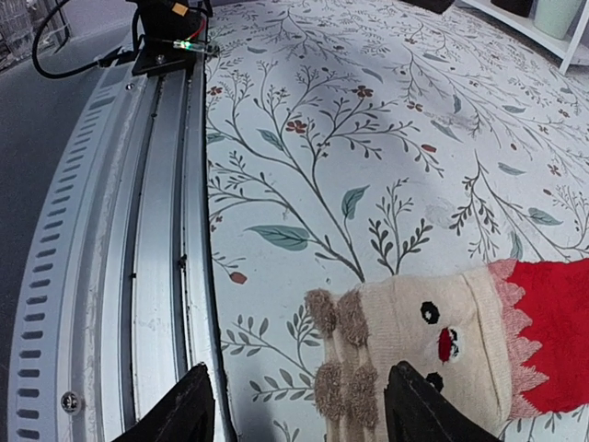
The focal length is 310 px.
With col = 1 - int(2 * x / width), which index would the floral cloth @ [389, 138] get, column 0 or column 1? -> column 0
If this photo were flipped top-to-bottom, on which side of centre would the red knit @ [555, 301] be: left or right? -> right
